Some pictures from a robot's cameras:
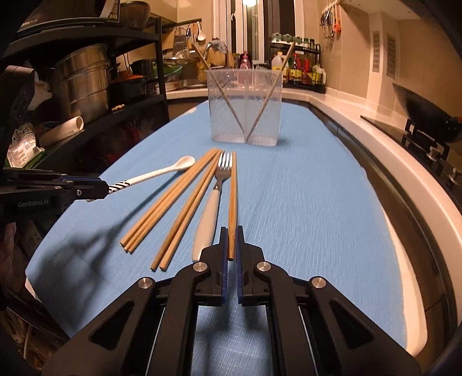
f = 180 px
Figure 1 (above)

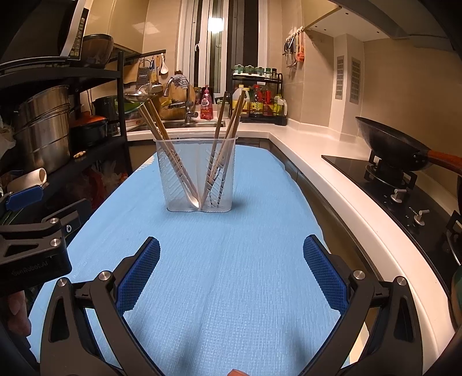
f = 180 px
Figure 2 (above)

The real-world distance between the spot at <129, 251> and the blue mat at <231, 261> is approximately 17.2 cm.
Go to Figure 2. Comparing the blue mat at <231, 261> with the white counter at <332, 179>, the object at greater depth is the white counter.
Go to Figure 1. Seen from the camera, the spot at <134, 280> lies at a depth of 12.9 cm.
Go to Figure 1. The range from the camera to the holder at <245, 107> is 32.3 cm.
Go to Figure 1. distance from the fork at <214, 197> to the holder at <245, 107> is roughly 20.9 cm
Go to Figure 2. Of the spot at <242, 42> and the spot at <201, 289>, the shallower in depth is the spot at <201, 289>.
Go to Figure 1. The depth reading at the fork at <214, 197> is 21.0 cm.
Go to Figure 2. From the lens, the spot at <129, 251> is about 25.4 cm away.
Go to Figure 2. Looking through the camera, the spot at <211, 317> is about 17.3 cm away.
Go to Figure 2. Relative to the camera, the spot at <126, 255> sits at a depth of 24.5 cm.
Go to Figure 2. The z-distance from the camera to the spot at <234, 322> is 16.7 cm.
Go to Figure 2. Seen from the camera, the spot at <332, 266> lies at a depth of 7.5 cm.
